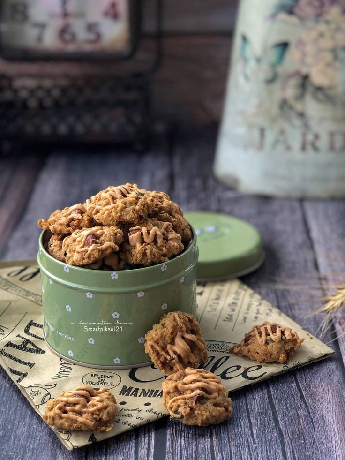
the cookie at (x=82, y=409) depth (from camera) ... 0.528 metres
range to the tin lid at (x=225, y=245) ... 0.733 metres
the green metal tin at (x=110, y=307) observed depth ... 0.564 metres
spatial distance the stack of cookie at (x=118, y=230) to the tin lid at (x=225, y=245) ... 0.189 metres
